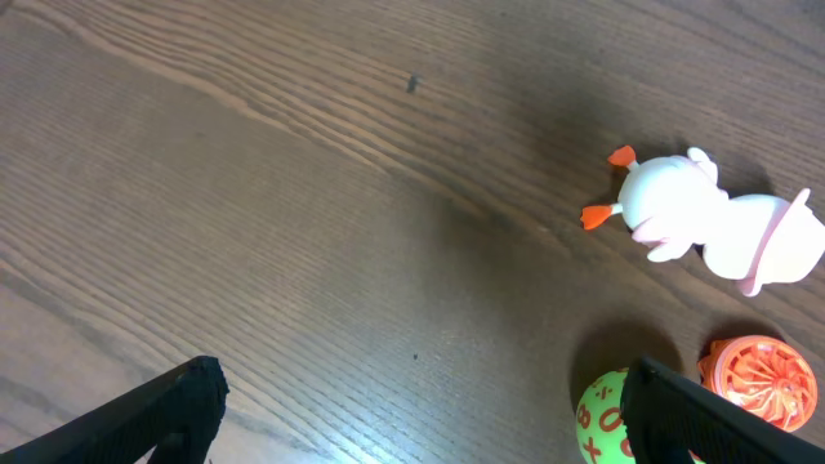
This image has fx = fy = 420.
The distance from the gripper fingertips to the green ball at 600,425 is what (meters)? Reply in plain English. Distance from the fingertips to the green ball at 600,425: 0.160m.
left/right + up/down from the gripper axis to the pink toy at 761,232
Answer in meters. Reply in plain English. The alignment correction needed for the pink toy at 761,232 in the gripper frame is 0.190m to the right and 0.028m down.
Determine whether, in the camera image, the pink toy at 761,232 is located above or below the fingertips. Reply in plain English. The pink toy at 761,232 appears above the fingertips in the camera image.
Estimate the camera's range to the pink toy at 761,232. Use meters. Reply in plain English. The depth of the pink toy at 761,232 is 0.227m.
